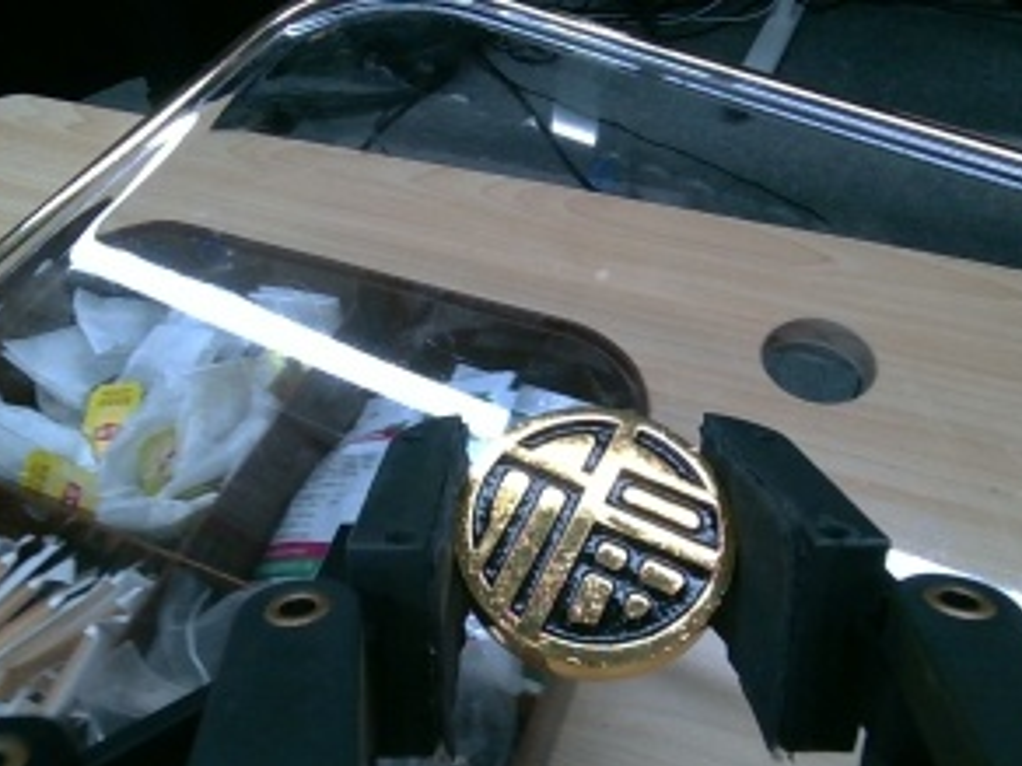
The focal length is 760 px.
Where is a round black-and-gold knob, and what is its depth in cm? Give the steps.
Location: (589, 547)
Endpoints: (593, 410), (593, 676)
Span in the image = 676 - 410 = 266 px
Physical span: about 3.2 cm
Depth = focal length * physical span / span in the image = 760 * 3.2 / 266 = 9.1 cm
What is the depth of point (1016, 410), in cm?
31.8
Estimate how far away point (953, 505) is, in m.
0.294
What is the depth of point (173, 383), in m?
0.278
